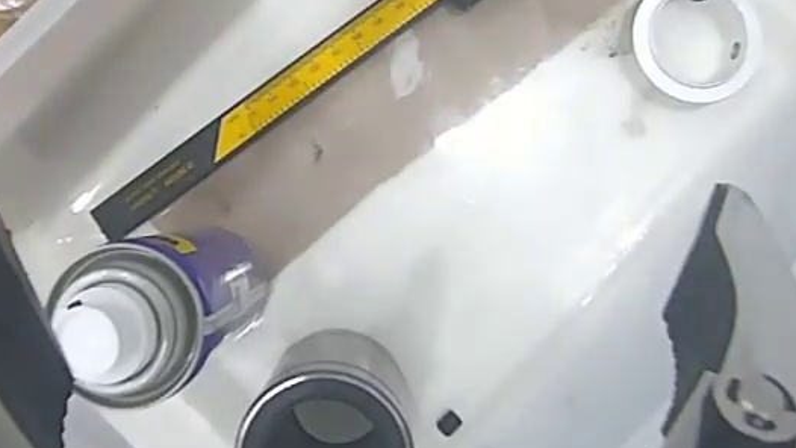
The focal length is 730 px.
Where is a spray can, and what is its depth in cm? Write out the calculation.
Pixel: (143, 309)
Opposite edges: (123, 239), (192, 375)
Span in pixels = sqrt((192 - 123)^2 + (375 - 239)^2) = 153 px
Physical span: about 4.0 cm
Depth = focal length * physical span / span in pixels = 730 * 4.0 / 153 = 19.1 cm
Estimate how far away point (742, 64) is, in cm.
26.5
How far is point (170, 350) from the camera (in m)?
0.179
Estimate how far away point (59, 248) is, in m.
0.284
